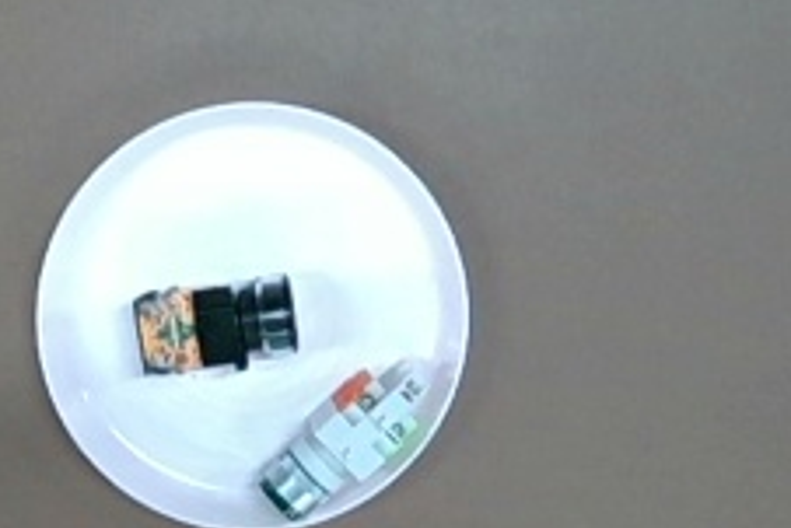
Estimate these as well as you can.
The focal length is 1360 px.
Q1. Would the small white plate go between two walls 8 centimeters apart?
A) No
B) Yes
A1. A)

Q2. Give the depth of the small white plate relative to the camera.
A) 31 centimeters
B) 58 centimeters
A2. B)

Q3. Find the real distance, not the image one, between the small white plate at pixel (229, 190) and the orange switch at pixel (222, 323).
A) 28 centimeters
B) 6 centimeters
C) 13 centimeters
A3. B)

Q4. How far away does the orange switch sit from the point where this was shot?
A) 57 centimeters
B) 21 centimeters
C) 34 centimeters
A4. A)

